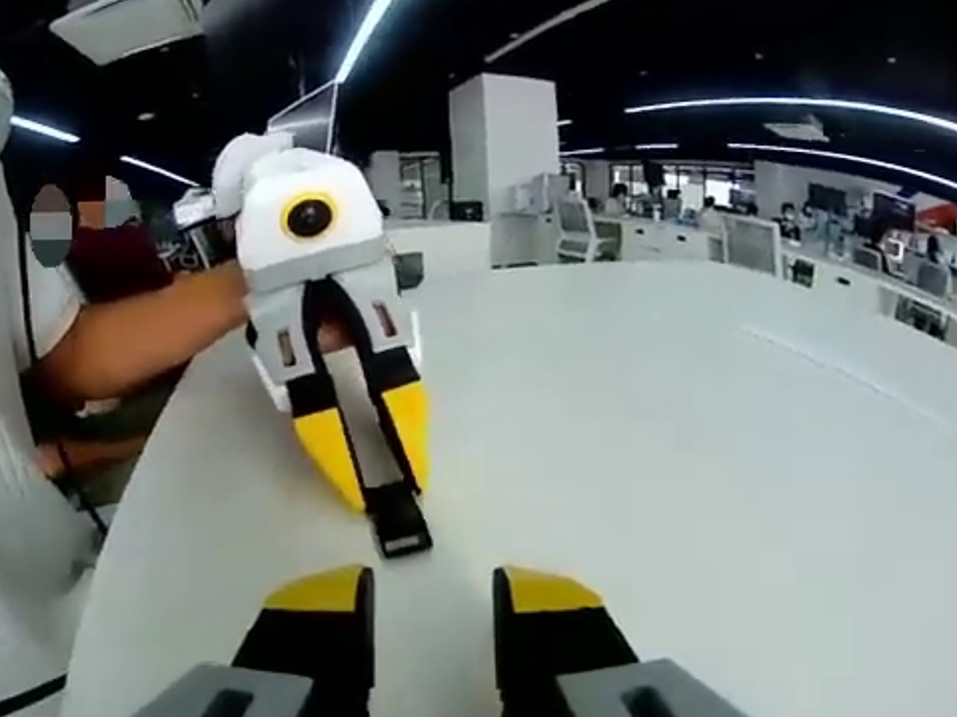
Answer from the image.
When the monitor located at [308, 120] is dragged toward the photo's centre, which side of it leads, right or left? -> right
For the slowest grab of the monitor, should the gripper parked at the left or right edge of the picture be used? -> right
